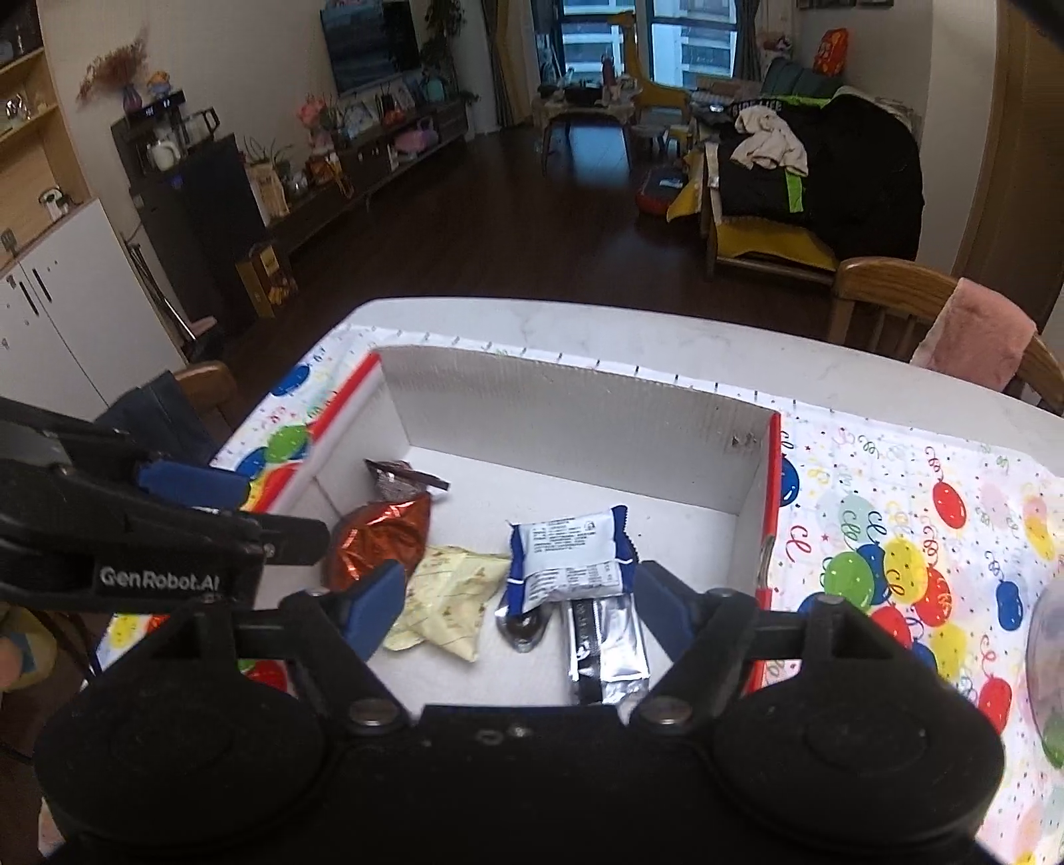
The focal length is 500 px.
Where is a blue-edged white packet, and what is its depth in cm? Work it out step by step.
Location: (578, 557)
Edges: (510, 571), (633, 547)
Size in the image = √((633 - 510)² + (571 - 547)²) = 125 px
Actual size ≈ 7.8 cm
Depth = focal length × actual size / size in the image = 500 × 7.8 / 125 = 31.2 cm
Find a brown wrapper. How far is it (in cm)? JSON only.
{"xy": [378, 533], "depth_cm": 30.5}
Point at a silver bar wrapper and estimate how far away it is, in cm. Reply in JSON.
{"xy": [607, 653], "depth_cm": 27.4}
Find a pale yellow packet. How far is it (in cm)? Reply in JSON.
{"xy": [452, 583], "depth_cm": 29.5}
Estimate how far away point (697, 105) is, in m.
2.03
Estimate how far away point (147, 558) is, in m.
0.09
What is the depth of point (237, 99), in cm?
186.9
